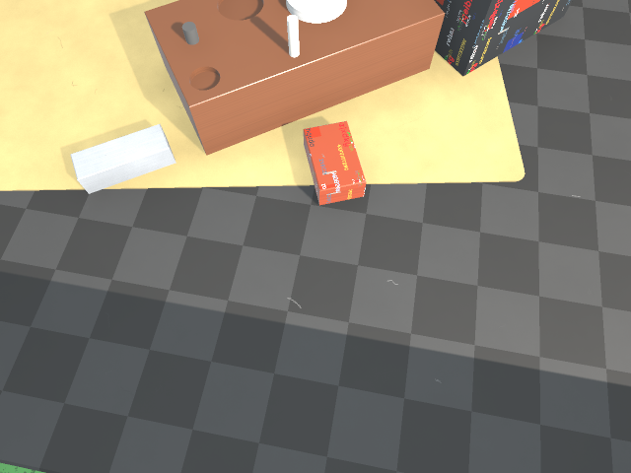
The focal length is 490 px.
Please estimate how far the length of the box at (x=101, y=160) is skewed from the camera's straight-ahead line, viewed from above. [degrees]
Roughly 67 degrees
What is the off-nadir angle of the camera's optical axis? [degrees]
Roughly 25 degrees
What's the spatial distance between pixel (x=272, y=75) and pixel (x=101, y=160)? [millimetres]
Roughly 148 mm
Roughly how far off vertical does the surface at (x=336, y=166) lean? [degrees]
Roughly 90 degrees
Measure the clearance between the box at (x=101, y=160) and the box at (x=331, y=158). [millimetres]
Roughly 106 mm
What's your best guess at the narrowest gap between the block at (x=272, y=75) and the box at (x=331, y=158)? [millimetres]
Roughly 26 mm
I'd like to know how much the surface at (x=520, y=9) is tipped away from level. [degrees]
Roughly 90 degrees
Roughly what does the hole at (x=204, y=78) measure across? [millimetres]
Roughly 23 mm
